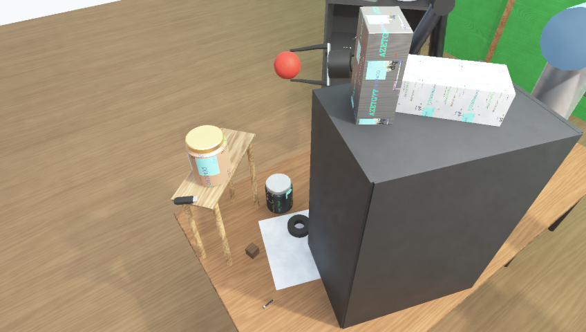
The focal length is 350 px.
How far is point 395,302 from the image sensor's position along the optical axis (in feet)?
2.711

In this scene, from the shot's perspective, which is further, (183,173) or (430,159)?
(183,173)

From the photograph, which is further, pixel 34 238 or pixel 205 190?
pixel 34 238

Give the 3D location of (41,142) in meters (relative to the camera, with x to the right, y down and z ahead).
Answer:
(-1.698, -0.156, 2.367)

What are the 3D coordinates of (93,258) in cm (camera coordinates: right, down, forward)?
(-98.2, 45.4, 172.9)

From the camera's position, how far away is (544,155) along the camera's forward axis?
0.566m

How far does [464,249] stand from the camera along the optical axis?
0.730m

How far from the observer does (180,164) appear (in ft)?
7.218

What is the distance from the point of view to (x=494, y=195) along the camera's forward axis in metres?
0.609

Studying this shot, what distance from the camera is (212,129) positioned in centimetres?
77.2

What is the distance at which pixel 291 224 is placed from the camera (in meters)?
1.044

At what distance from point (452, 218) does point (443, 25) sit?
0.554 m

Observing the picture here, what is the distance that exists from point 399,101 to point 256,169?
1628mm

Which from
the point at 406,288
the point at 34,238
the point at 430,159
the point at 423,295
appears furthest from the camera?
the point at 34,238

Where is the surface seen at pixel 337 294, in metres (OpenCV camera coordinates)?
(0.102, 0.295, 0.803)

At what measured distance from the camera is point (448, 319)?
1.494m

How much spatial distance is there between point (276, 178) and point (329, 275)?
0.343m

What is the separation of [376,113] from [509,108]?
0.799 feet

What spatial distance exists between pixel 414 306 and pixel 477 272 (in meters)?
0.174

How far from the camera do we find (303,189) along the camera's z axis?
1.169m

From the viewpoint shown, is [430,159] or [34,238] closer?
[430,159]

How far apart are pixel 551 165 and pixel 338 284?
46.2 centimetres

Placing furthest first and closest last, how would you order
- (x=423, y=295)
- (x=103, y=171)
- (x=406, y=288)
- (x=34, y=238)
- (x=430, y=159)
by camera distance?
1. (x=103, y=171)
2. (x=34, y=238)
3. (x=423, y=295)
4. (x=406, y=288)
5. (x=430, y=159)
